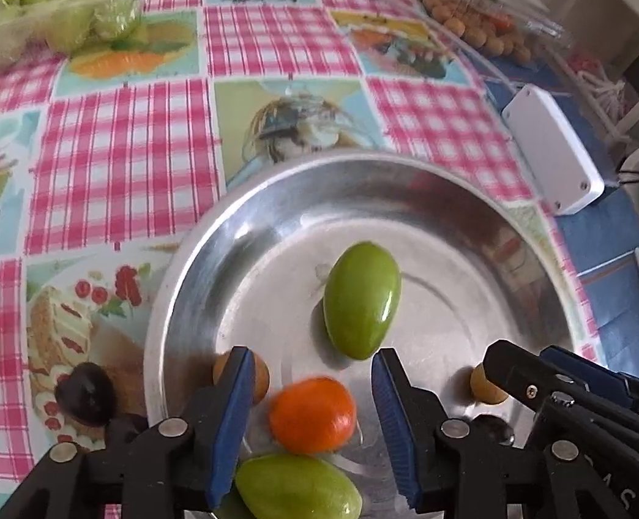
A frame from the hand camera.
Operator: From the camera's point of view, is the counter at <120, 145> or the point at <58, 294> farther away?
Robot: The counter at <120, 145>
Operator: Assess if the point at <295, 450> is at a larger distance from the camera than the bowl at <426, 188>. Yes or no?
Robot: No
Operator: What's the straight distance from the bowl at <426, 188> over to the point at <452, 27>?
Robot: 27.1cm
Operator: Where along the depth axis is the point at <33, 82>, counting from the camera?
Robot: 20.9cm
Operator: Determine whether the point at <282, 43> is positioned farther from the camera than the point at <191, 337>. Yes or no?
Robot: Yes
Operator: Would you say the point at <161, 210> or the point at <452, 27> is farther from the camera?
Robot: The point at <452, 27>
